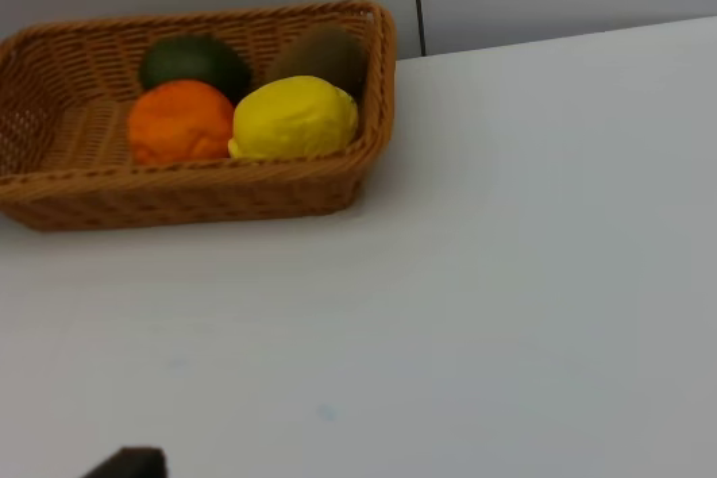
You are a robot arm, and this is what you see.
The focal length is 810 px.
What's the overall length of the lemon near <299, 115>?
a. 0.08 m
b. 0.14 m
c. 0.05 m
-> a
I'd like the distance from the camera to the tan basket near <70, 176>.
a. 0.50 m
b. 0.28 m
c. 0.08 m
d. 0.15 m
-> a
